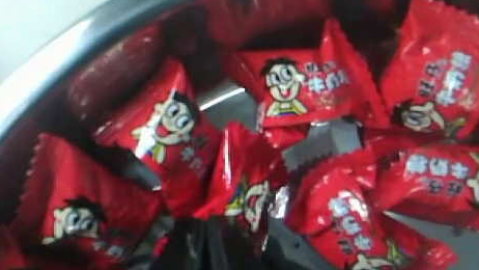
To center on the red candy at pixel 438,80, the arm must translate right.
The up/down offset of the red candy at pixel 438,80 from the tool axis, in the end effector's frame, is 4 centimeters up.
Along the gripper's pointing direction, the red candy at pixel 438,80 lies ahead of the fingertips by 2 centimeters.
